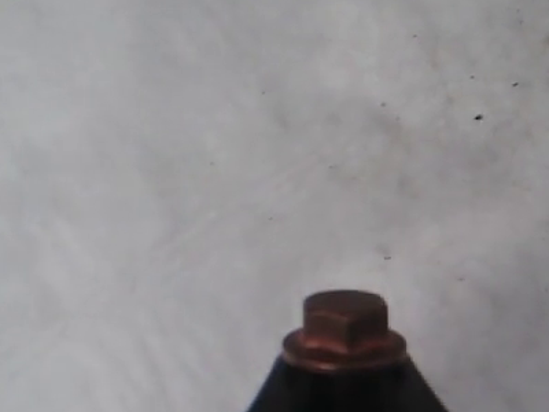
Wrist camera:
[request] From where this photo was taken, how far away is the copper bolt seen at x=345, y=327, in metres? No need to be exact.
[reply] Approximately 0.10 m.
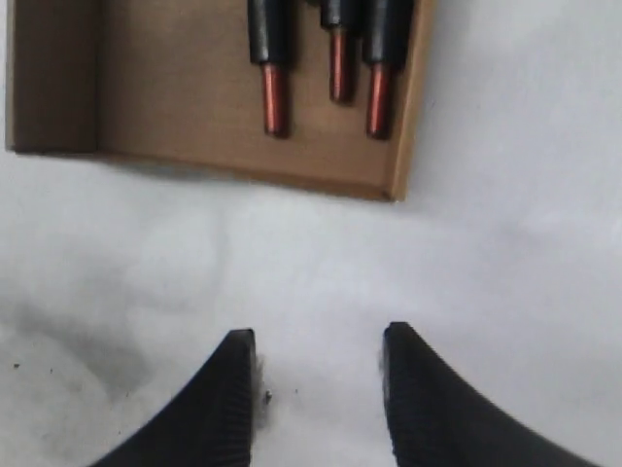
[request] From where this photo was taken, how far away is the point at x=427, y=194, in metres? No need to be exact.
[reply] Approximately 0.22 m.
